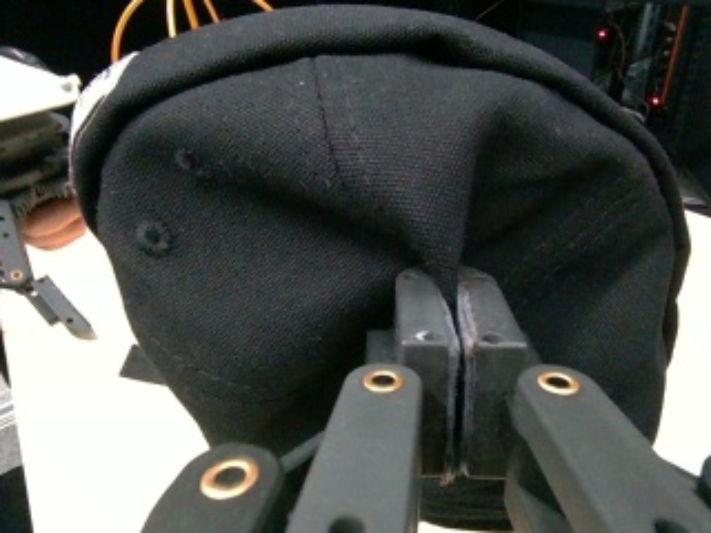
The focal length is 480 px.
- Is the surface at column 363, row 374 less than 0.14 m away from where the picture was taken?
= yes
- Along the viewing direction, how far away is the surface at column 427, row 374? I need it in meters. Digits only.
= 0.076
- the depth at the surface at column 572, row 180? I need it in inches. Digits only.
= 4.1
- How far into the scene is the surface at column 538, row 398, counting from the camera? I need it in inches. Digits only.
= 2.5
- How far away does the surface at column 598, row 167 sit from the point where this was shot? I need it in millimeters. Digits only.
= 102
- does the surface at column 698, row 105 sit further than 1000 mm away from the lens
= yes
